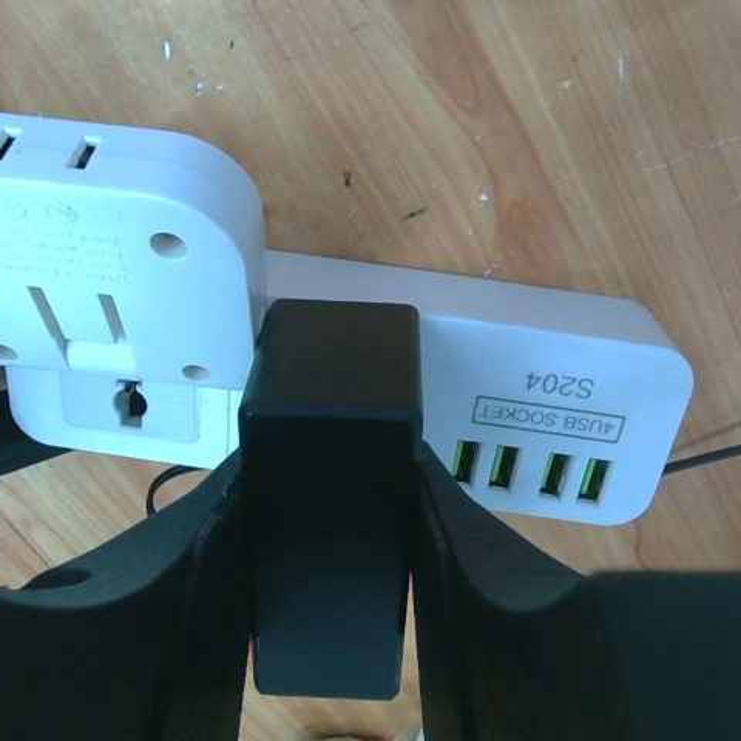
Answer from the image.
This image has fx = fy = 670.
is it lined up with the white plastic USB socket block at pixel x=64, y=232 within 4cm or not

no

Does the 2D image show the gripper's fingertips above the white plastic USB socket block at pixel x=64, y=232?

no

